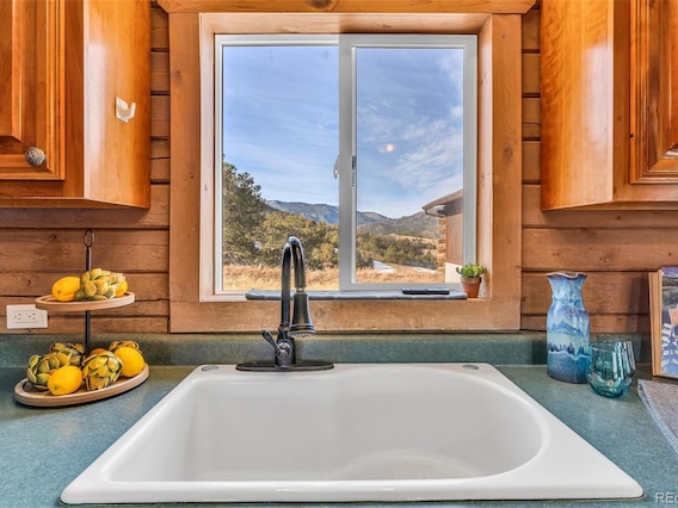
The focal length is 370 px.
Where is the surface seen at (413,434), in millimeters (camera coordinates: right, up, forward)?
(210, -507, 1037)

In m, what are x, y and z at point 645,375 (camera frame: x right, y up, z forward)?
(0.88, -0.35, 1.04)

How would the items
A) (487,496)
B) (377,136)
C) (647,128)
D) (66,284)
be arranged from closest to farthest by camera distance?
(487,496), (647,128), (66,284), (377,136)

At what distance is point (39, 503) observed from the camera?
0.55m

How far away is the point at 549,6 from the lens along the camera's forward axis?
1.09 metres

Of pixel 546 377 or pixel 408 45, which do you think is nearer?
pixel 546 377

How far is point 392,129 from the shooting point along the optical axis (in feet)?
4.37

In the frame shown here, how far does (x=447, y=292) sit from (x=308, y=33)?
101cm

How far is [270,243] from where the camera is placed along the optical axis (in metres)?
1.36

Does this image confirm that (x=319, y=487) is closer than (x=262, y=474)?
Yes

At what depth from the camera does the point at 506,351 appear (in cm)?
112

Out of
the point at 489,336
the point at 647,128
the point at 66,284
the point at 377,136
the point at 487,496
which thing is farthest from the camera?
the point at 377,136

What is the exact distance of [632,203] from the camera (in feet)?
3.08

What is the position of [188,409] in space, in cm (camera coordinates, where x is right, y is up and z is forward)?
(-38, -39, 95)

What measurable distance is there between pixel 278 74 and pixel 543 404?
133 cm

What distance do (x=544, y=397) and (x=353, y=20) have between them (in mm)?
1239

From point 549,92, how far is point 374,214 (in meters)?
0.66

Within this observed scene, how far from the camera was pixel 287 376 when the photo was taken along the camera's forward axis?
1.04 metres

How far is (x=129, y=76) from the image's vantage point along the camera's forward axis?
105cm

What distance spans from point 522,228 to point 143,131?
3.94 ft

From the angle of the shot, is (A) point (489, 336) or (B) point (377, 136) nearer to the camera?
(A) point (489, 336)

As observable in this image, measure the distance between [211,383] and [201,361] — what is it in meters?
0.14

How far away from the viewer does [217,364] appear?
1135 millimetres
